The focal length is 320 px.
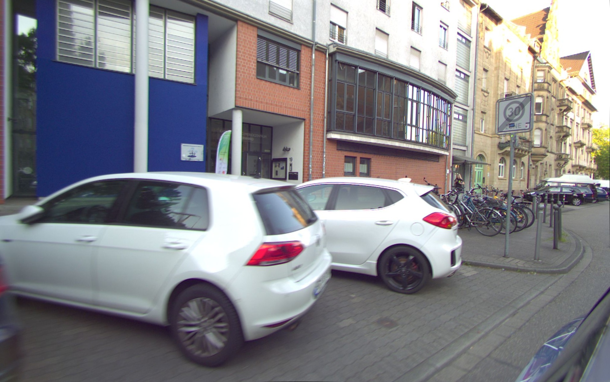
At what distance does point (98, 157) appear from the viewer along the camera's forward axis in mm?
10537

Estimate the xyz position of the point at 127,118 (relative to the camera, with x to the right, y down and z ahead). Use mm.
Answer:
(-6006, -2273, 10921)

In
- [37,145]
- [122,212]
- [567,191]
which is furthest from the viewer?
[567,191]

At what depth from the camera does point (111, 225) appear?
278cm

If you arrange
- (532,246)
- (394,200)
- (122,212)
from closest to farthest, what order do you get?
(122,212)
(394,200)
(532,246)

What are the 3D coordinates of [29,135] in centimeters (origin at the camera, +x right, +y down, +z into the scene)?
(-926, -169, 1076)

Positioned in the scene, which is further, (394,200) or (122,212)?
(394,200)

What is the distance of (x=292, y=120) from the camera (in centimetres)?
1549

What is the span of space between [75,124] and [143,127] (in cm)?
204

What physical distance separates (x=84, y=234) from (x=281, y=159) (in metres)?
13.6

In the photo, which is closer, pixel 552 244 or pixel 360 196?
pixel 360 196

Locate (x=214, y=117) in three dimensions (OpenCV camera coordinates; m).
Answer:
(-4.09, -3.19, 14.92)

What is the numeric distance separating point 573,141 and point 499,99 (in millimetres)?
57387

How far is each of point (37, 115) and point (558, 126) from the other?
5450cm

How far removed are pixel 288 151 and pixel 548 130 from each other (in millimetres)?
36416

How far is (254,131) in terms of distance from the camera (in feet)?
61.8

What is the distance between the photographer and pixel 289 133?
52.0 feet

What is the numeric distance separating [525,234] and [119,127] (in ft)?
42.1

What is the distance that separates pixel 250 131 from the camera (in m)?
19.1

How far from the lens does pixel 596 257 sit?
21.3 feet

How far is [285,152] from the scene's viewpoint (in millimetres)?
16199

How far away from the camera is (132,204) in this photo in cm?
283

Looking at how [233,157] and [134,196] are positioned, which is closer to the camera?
[134,196]
